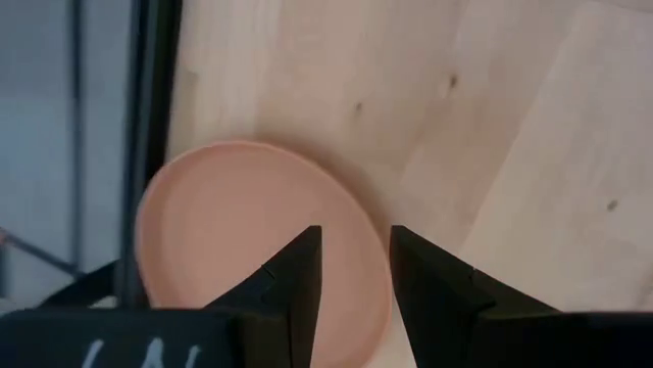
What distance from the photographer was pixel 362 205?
193 millimetres

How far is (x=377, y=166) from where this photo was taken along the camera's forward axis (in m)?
0.185

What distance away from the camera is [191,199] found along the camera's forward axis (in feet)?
0.748

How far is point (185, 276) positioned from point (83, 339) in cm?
23.6

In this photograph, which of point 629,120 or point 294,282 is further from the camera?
point 629,120

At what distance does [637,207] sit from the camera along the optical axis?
154mm

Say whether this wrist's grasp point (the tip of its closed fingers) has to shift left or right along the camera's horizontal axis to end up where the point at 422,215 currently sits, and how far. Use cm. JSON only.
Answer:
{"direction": "right", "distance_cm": 4.2}

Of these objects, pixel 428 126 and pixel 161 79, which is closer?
pixel 428 126

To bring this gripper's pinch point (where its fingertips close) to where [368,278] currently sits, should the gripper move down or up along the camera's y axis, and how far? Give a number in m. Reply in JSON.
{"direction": "down", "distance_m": 0.038}

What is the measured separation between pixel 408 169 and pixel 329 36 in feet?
0.269

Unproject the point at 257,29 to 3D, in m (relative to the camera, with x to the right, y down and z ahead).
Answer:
(-0.040, -0.087, 0.182)

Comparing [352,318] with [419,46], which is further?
[352,318]

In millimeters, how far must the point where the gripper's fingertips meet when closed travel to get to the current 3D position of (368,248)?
94

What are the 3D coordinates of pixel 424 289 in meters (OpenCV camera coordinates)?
(0.024, 0.025, 0.081)

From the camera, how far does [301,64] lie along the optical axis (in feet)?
0.593

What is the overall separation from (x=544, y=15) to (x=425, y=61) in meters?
0.052

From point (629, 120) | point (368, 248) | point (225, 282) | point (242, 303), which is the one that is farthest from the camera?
point (225, 282)

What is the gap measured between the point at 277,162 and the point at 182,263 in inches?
4.59

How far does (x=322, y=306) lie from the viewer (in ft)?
0.727

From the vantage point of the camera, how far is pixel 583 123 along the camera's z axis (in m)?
0.151

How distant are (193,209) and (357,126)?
5.11 inches

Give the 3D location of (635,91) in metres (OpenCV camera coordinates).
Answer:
(0.134, -0.042, 0.143)

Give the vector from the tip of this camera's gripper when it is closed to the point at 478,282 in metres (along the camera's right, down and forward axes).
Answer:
(0.020, 0.000, -0.042)

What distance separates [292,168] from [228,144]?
0.139ft

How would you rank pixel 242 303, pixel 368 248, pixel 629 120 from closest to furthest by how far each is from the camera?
pixel 242 303 < pixel 629 120 < pixel 368 248

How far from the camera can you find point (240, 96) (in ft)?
0.644

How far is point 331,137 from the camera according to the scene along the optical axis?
7.38 inches
